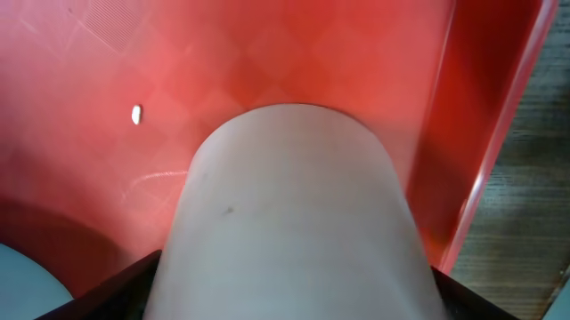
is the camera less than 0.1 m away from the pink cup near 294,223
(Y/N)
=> Y
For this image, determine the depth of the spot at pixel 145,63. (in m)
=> 0.086 m
